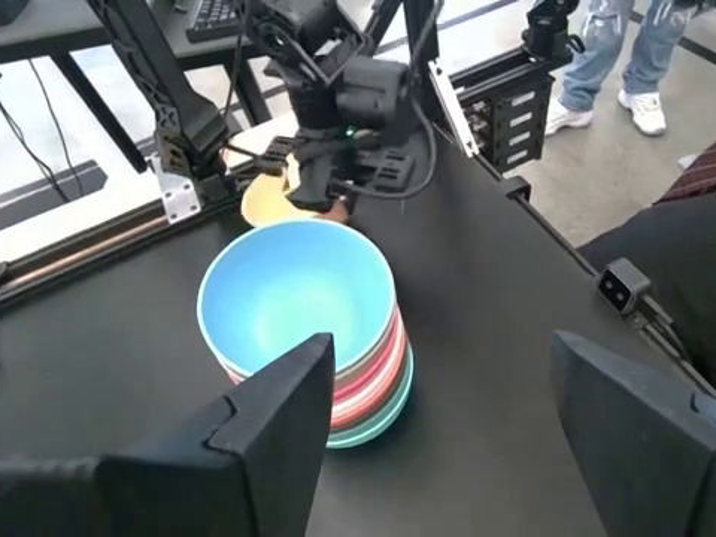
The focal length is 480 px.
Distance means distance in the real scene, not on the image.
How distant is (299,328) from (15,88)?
11.610 feet

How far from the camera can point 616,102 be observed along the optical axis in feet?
6.58

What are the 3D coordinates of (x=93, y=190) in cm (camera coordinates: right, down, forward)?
(-121.4, -36.0, 233.6)

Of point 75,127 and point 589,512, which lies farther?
point 75,127

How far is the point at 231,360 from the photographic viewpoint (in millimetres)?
370

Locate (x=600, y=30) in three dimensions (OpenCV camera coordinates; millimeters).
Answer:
(874, -858, 1666)

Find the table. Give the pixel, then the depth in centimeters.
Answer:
(494,328), 53.9 centimeters

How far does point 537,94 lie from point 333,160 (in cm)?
51.3

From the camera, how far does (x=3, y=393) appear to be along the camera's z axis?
62.6 cm

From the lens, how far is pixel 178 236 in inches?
28.95

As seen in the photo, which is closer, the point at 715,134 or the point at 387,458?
the point at 387,458

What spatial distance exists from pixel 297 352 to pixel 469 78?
827 millimetres

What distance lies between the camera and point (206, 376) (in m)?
0.58

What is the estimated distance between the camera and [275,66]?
462 millimetres

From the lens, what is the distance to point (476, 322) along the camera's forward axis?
54.8cm

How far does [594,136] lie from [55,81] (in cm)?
207.4

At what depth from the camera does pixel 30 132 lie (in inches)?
108.84

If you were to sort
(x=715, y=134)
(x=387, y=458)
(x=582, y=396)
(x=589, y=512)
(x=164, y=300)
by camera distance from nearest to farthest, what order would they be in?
(x=582, y=396) < (x=589, y=512) < (x=387, y=458) < (x=164, y=300) < (x=715, y=134)
